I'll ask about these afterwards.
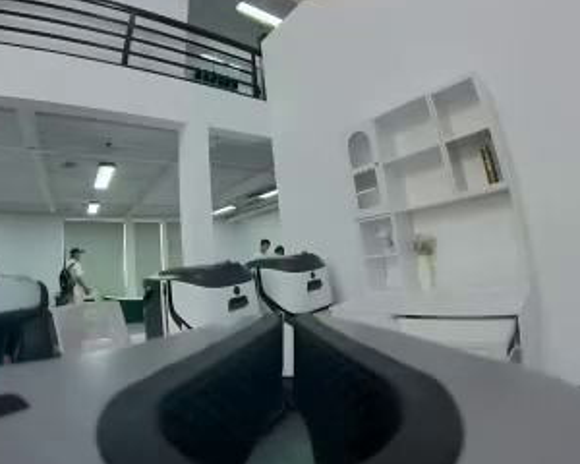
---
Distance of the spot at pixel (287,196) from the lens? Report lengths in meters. 2.90 m
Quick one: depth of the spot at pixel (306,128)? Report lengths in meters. 2.62 m
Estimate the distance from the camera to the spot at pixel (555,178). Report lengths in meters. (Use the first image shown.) 1.21 m
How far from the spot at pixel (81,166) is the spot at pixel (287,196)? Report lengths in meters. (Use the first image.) 2.96 m
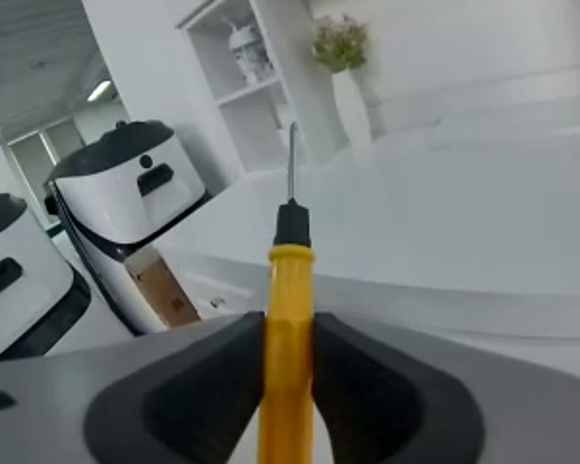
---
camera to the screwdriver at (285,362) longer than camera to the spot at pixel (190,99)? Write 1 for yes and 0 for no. 0
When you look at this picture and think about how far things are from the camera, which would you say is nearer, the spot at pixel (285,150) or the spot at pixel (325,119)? the spot at pixel (325,119)
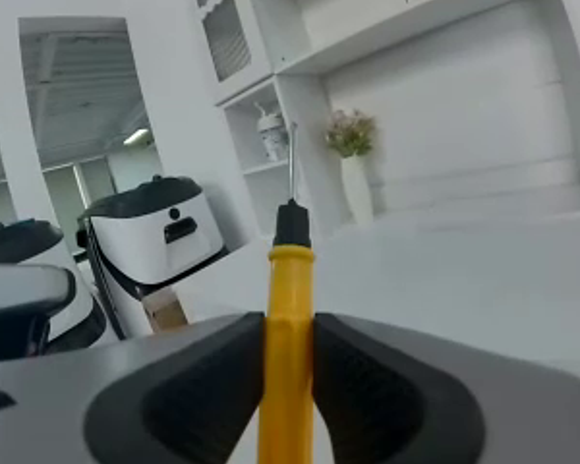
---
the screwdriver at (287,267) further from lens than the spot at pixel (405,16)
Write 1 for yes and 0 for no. 0
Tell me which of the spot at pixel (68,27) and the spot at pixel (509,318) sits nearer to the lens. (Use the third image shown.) the spot at pixel (509,318)
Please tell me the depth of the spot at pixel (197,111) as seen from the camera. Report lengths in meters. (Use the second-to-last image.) 1.20 m
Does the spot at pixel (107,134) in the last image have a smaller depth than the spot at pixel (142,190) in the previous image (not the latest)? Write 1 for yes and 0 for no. 0
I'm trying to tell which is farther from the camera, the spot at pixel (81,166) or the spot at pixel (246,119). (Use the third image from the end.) the spot at pixel (81,166)
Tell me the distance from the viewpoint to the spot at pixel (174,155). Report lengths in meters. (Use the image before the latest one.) 1.14 m
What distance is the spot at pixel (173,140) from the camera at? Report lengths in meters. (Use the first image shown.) 3.17 m
